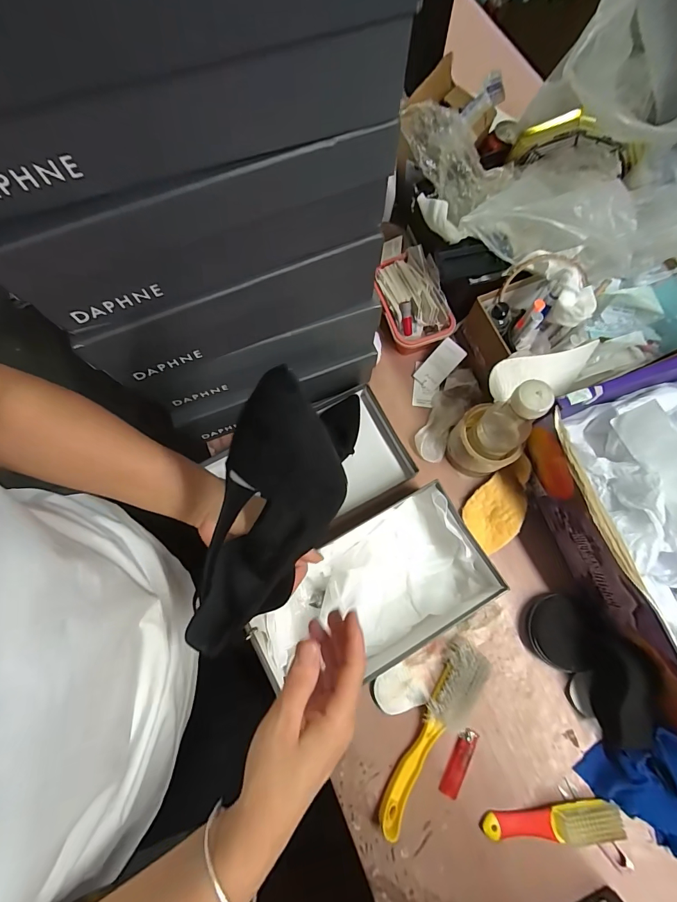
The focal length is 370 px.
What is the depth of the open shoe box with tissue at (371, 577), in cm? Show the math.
Edges: (266, 674), (472, 538)
Physical size across the line of sight: about 32.1 cm
Size in pixels = sqrt((472 - 266)^2 + (674 - 538)^2) = 247 px
Depth = focal length * physical size / size in pixels = 370 * 32.1 / 247 = 48.1 cm
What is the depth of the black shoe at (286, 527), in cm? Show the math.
Edges: (282, 366), (213, 655)
Physical size across the line of sight: about 20.5 cm
Size in pixels = sqrt((282 - 213)^2 + (655 - 366)^2) = 297 px
Depth = focal length * physical size / size in pixels = 370 * 20.5 / 297 = 25.5 cm
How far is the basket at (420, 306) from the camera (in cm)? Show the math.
Edges: (397, 254), (431, 346)
Physical size across the line of sight: about 16.0 cm
Size in pixels = sqrt((431 - 397)^2 + (346 - 254)^2) = 98 px
Depth = focal length * physical size / size in pixels = 370 * 16.0 / 98 = 60.4 cm
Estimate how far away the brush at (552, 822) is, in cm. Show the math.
Edges: (483, 833), (622, 817)
Physical size across the line of sight: about 16.3 cm
Size in pixels = sqrt((622 - 483)^2 + (833 - 817)^2) = 140 px
Depth = focal length * physical size / size in pixels = 370 * 16.3 / 140 = 43.1 cm
